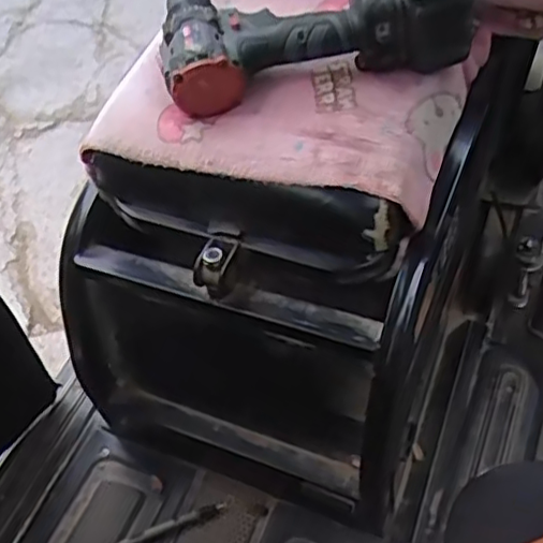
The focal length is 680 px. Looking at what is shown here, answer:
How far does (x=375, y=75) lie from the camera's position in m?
0.55

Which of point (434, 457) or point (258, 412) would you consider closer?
point (258, 412)

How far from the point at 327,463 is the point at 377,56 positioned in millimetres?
368

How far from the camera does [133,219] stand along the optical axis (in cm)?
59.3

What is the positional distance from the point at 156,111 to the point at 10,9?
4.748 feet

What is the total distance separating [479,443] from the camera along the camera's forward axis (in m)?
0.73

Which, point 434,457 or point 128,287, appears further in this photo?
point 434,457

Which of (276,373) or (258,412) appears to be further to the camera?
(258,412)

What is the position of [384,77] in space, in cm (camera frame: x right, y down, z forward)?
(9.2, -15.7, 55.2)

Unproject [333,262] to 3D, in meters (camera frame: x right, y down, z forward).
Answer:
(0.048, -0.007, 0.526)

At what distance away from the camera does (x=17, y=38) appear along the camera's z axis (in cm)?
167.0

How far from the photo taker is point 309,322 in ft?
1.75

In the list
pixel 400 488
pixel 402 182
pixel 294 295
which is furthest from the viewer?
pixel 400 488

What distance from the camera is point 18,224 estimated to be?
130.5 cm

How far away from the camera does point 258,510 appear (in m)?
0.71

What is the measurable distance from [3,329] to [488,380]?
52.6cm

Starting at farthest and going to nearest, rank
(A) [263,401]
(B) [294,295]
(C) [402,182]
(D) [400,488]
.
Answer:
(D) [400,488] > (A) [263,401] > (B) [294,295] > (C) [402,182]

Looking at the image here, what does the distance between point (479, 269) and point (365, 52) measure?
0.34 m

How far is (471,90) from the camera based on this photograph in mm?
619

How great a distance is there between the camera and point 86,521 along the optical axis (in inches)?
28.58

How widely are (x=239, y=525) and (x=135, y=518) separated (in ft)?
0.37

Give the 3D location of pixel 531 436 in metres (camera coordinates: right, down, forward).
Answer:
(0.277, 0.176, 0.727)

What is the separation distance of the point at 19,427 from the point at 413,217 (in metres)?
0.51
